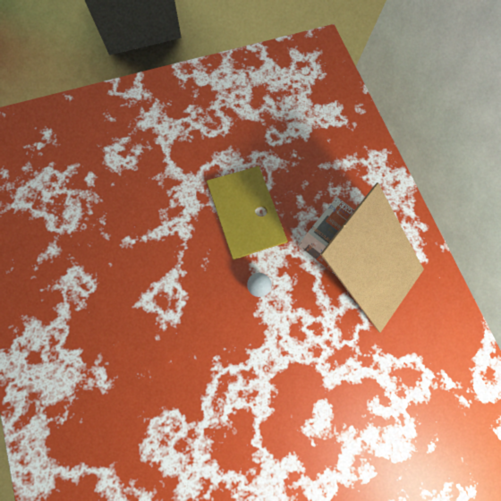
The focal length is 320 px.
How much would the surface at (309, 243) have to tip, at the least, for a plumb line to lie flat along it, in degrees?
0°
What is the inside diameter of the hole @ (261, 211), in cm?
2 centimetres
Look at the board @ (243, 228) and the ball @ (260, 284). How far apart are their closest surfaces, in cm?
4 centimetres
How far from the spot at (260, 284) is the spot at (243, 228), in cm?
12 centimetres
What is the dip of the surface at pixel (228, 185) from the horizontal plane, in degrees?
0°
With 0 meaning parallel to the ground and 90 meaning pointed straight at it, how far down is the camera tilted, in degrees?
76°
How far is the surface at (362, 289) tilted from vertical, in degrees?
53°
